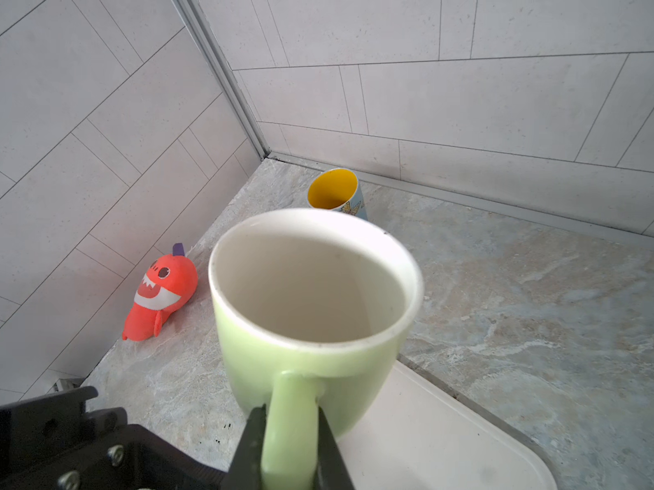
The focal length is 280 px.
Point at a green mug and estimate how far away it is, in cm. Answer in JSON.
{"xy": [314, 350], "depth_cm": 7.8}
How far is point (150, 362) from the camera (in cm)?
55.7
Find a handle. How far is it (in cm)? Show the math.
Pixel: (289, 459)
Edges: (265, 432), (317, 434)
Size in pixels = √((317 - 265)² + (434 - 432)²) = 52 px
Actual size ≈ 1.3 cm
Depth = focal length × actual size / size in pixels = 280 × 1.3 / 52 = 7.0 cm
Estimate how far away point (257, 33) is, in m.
0.512
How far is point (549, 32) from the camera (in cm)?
28.5
